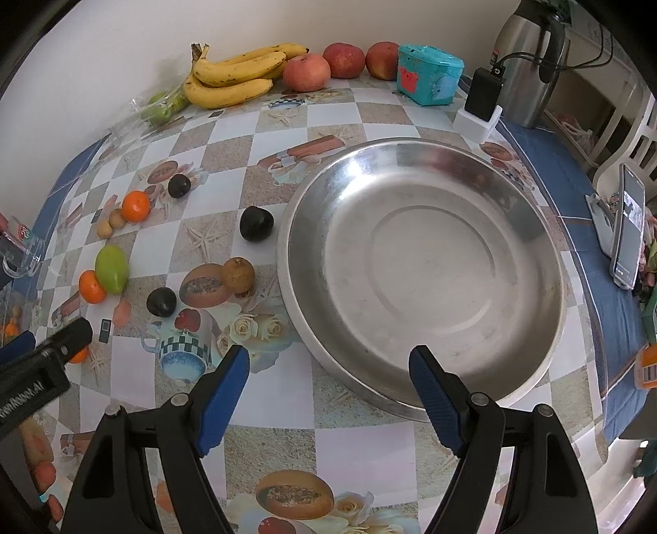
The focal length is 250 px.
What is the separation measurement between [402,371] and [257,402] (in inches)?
4.03

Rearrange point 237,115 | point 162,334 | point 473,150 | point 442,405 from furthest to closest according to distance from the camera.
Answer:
point 237,115, point 473,150, point 162,334, point 442,405

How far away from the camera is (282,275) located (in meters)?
0.157

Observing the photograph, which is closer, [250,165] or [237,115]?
[250,165]

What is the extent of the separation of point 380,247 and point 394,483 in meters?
0.179

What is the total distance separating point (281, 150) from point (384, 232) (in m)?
0.152

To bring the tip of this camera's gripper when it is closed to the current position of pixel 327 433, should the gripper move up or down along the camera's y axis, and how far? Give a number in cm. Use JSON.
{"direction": "down", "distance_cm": 6.4}

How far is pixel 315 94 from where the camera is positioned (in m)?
0.306

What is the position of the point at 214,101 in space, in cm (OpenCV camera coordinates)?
(-18.2, -29.1, 29.8)

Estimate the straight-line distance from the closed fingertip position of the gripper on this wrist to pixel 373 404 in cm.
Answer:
3.9

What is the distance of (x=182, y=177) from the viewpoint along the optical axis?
226 mm

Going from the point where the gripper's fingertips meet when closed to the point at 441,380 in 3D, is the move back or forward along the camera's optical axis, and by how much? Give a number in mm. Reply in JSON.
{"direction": "back", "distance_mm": 48}

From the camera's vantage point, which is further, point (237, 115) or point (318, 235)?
point (237, 115)

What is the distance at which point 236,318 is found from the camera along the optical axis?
18.1cm

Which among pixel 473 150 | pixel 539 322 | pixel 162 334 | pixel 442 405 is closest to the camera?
pixel 442 405

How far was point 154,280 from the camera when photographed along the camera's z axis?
0.200m

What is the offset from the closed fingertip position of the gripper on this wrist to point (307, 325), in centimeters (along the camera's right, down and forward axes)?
(-1.3, -1.2, 1.4)

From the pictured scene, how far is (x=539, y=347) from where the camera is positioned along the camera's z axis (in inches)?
5.20

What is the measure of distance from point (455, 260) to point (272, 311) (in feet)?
0.501

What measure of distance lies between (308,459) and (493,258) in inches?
8.57

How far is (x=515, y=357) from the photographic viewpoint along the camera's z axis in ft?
0.475

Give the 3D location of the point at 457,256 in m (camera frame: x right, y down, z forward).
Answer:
(0.109, -0.022, 0.192)

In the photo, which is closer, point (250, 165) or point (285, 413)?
point (285, 413)

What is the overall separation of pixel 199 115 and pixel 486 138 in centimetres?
44.0

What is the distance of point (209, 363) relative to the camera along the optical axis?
6.65 inches

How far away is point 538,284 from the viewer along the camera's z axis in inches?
6.36

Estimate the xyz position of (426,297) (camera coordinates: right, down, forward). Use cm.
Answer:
(7.4, 1.1, 18.0)
